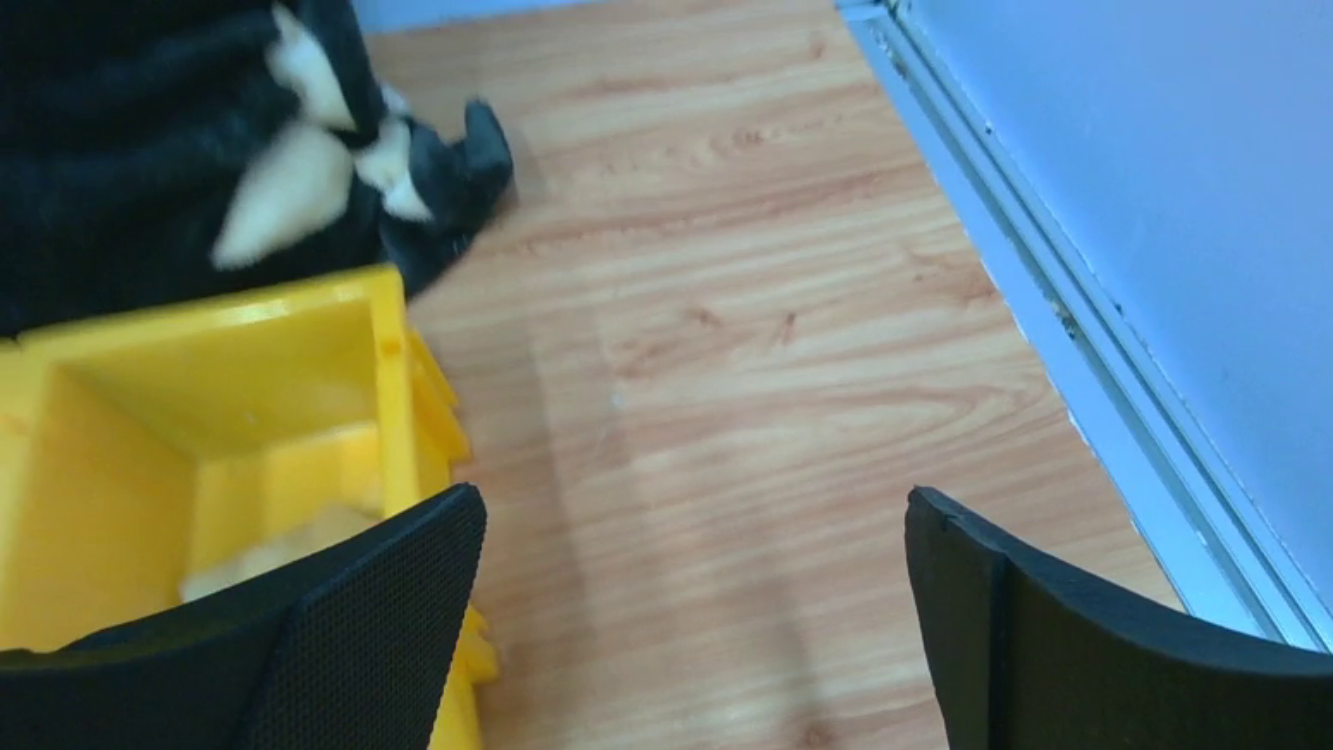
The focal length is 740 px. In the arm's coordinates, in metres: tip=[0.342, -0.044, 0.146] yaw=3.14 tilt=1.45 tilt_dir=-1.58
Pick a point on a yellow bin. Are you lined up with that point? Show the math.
Yellow bin: at (205, 417)
Where the gripper would land, going straight down: (702, 671)
Error right in the image ≈ -0.187 m
Error up in the image ≈ 0.084 m
Image right, in the arm's axes = (cos(yaw), sin(yaw)) = (cos(3.14), sin(3.14)) = (-1.000, 0.002)
Image up, in the arm's axes = (-sin(yaw), cos(yaw)) = (-0.002, -1.000)
Move = error right × image right + error up × image up = -0.187 × (-1.000, 0.002) + 0.084 × (-0.002, -1.000) = (0.187, -0.084) m
Target = tip + move = (0.342, -0.044) + (0.187, -0.084) = (0.529, -0.128) m
Length of the move = √(0.187² + (-0.084)²) = 0.205 m
Lined up (within 0.02 m)? 0.205 ≥ 0.02, so no
